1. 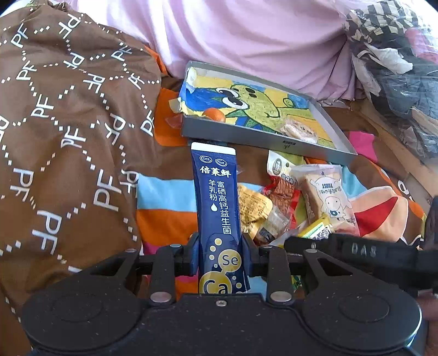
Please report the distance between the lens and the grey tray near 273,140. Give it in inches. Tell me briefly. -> Close to 11.8 inches.
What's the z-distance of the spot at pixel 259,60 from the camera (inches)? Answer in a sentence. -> It's roughly 17.4 inches from the lens.
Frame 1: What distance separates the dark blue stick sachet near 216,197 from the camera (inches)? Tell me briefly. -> Roughly 6.1 inches from the viewpoint.
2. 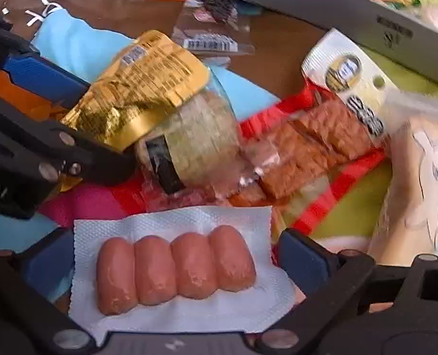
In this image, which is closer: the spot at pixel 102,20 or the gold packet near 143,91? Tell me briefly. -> Closer: the gold packet near 143,91
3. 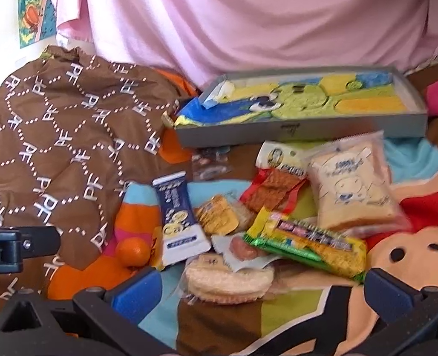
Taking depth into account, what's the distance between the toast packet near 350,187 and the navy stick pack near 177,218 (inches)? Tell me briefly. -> 7.1 inches or so.
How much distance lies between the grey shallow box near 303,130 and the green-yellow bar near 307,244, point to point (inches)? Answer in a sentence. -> That's roughly 7.2 inches.
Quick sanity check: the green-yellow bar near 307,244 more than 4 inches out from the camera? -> yes
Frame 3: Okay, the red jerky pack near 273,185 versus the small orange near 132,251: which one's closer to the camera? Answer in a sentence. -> The small orange is closer to the camera.
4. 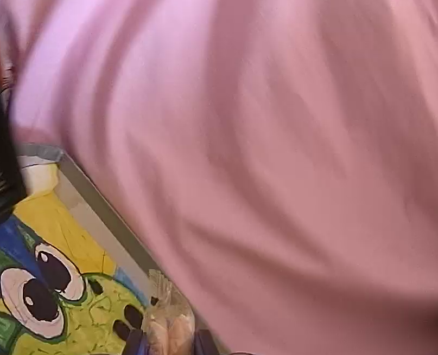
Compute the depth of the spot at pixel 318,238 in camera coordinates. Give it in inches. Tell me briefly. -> Approximately 14.2 inches.
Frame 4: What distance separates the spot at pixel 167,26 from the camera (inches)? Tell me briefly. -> Looks like 14.5 inches.
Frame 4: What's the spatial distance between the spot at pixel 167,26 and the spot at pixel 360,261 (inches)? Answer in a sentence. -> That's roughly 11.3 inches.
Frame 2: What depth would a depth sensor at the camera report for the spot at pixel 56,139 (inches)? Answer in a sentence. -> It's roughly 4.5 inches from the lens.
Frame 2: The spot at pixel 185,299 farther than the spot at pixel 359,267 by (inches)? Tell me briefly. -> Approximately 1.3 inches.
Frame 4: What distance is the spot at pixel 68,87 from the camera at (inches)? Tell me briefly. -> Approximately 13.8 inches.
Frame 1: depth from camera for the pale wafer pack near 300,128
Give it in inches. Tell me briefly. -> About 13.9 inches.
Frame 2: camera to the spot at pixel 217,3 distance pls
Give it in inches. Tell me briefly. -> Close to 9.3 inches.
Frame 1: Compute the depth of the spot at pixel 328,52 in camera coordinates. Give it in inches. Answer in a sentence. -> It's about 19.0 inches away.
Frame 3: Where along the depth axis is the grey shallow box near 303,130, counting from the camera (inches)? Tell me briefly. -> Depth: 15.3 inches.
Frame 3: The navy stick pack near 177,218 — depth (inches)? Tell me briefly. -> Somewhere near 12.6 inches.
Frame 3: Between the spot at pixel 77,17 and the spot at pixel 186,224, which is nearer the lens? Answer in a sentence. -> It's the spot at pixel 186,224.
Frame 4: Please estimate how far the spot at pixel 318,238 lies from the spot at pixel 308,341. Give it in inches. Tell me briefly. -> Somewhere around 3.9 inches.
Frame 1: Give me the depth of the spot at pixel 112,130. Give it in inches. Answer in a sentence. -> That's 8.1 inches.
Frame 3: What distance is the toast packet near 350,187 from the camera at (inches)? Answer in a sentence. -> It's roughly 12.0 inches from the lens.
